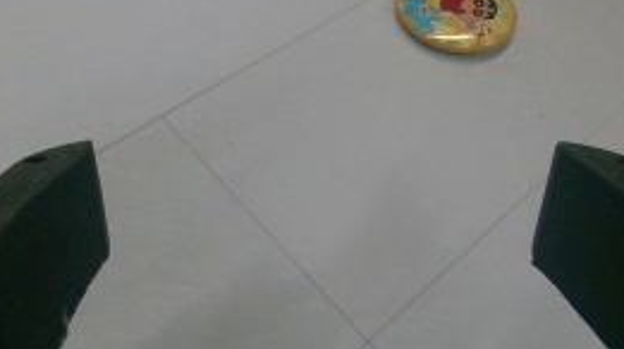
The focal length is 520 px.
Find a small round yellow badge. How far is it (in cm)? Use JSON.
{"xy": [453, 8], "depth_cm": 18.6}
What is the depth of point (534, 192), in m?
0.159
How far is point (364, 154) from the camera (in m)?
0.162
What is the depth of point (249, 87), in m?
0.171
